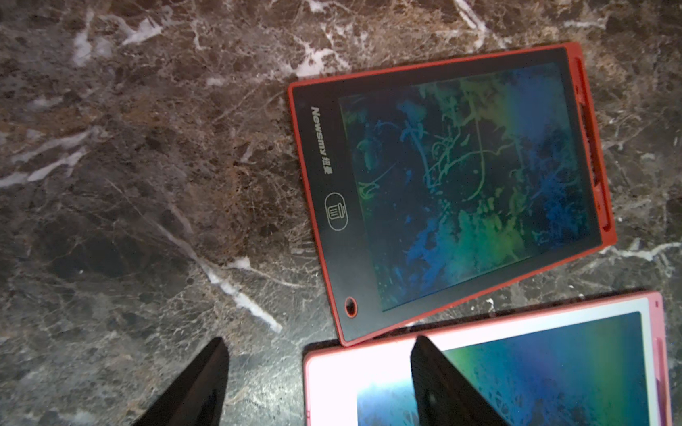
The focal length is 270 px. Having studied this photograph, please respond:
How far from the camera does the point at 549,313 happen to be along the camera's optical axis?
0.204 m

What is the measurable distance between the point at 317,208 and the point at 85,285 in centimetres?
11.8

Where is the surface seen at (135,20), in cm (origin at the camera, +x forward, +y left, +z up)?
(12.4, 10.4, 9.1)

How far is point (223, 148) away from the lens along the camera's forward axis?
139 mm

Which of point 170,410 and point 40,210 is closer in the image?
point 170,410

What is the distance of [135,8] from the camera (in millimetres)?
123

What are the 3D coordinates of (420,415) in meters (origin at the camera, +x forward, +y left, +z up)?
(0.097, -0.026, -0.064)

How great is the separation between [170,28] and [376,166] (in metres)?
0.130

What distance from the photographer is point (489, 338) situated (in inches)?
7.41

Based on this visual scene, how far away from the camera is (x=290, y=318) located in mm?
153

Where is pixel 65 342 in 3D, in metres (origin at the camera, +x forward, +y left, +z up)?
(0.119, 0.130, -0.057)

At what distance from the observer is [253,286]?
0.478 ft

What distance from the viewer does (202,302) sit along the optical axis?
0.138 meters

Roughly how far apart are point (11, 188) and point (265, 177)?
4.51 inches

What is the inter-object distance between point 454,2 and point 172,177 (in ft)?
0.672

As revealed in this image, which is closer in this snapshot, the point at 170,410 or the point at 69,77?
the point at 170,410

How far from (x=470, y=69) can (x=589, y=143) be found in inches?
4.48

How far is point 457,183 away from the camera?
0.180 meters

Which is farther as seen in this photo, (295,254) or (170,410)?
(295,254)

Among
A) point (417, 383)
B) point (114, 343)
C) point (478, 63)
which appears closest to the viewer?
point (417, 383)

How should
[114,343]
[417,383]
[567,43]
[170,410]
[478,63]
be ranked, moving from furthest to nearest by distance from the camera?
[567,43], [478,63], [114,343], [417,383], [170,410]

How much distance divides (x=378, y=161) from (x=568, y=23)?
19.0 centimetres

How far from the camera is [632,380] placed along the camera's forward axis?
229 millimetres
